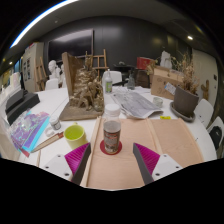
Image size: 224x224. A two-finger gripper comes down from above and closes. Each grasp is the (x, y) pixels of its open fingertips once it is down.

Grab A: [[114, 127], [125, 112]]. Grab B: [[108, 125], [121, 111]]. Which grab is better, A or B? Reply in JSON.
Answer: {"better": "B", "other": "slips"}

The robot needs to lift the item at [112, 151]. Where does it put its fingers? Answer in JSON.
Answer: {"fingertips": [[101, 118], [123, 118]]}

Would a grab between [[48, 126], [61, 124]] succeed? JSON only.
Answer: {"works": true}

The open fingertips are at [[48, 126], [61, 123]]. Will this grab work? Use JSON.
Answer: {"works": true}

